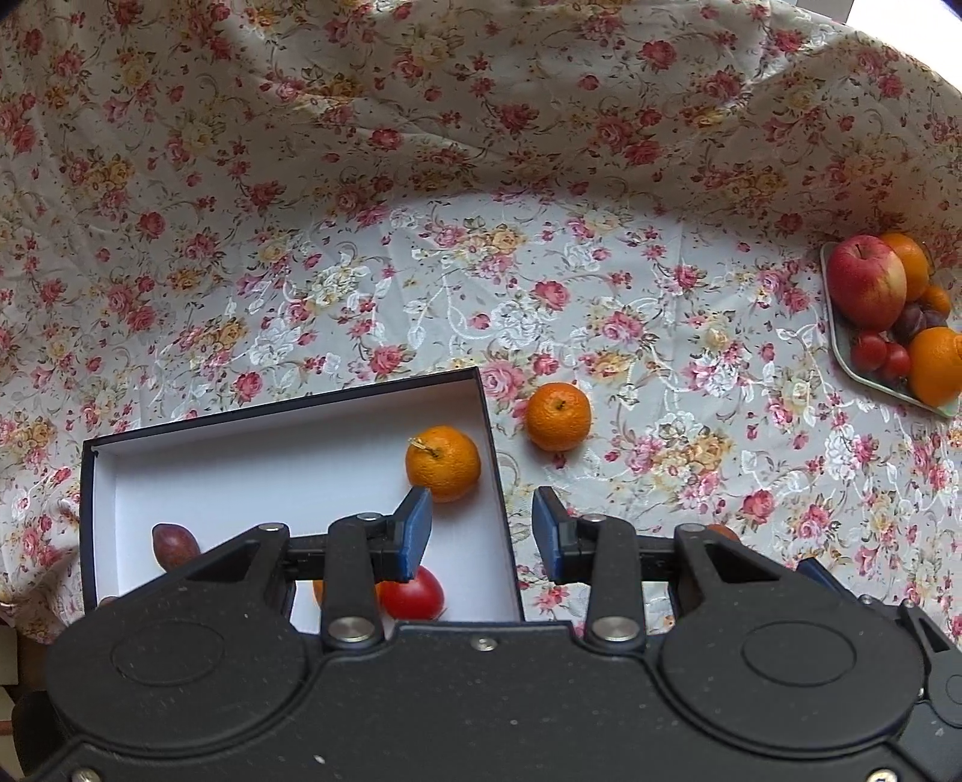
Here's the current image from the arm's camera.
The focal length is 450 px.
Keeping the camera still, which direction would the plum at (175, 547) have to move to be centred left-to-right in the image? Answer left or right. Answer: right
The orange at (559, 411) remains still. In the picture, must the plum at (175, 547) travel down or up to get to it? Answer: up
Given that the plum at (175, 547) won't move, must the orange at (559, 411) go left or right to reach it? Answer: left
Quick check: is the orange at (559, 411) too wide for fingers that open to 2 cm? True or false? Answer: true
